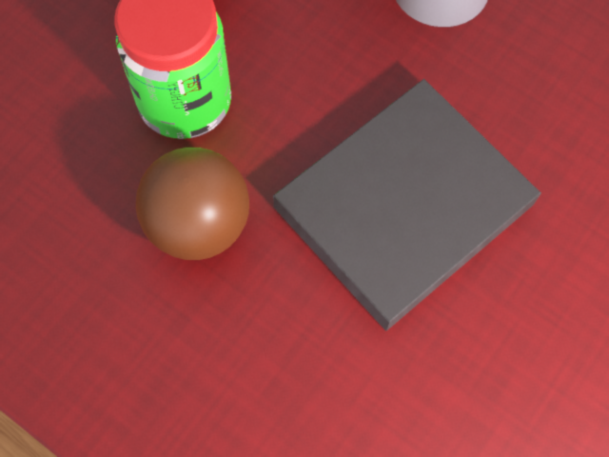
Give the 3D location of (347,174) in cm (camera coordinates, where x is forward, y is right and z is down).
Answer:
(54.8, 2.7, -3.3)

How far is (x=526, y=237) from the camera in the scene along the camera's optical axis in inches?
21.95

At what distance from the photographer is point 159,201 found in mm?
497

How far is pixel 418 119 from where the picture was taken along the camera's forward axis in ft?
1.845

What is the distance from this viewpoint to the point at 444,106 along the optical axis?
566 mm

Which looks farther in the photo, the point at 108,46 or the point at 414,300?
the point at 108,46

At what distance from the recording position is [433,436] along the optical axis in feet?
1.683

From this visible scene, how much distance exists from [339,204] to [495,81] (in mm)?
147

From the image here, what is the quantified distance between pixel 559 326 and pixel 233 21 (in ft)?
0.967

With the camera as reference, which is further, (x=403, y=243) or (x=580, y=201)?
(x=580, y=201)

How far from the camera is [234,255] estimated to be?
55.1 cm

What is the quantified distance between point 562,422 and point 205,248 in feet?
0.756

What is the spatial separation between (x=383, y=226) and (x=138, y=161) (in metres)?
0.164

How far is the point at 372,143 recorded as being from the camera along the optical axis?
55.6 centimetres

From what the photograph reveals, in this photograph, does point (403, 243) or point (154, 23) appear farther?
point (403, 243)

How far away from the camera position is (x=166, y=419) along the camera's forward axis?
1.688ft

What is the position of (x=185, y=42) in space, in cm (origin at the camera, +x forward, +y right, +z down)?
(49.2, -6.6, -10.3)
